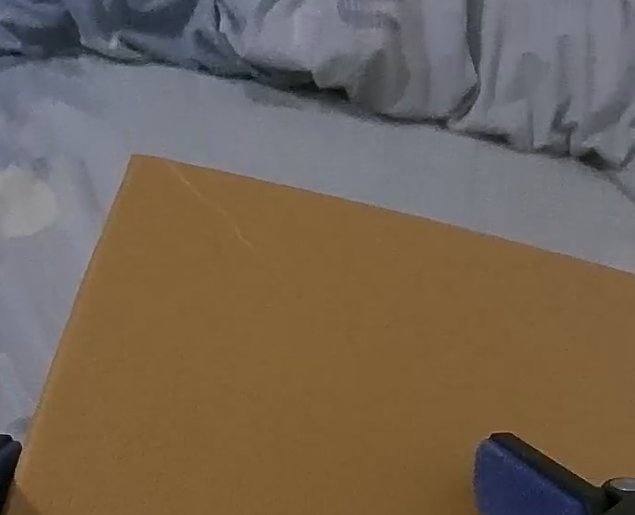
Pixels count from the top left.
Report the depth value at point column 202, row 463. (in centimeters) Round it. 13cm
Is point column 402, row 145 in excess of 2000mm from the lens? no
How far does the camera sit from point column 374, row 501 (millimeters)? 129mm
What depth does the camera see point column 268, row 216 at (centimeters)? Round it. 18cm
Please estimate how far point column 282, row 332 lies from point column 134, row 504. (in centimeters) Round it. 5cm
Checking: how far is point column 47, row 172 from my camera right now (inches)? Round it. 22in
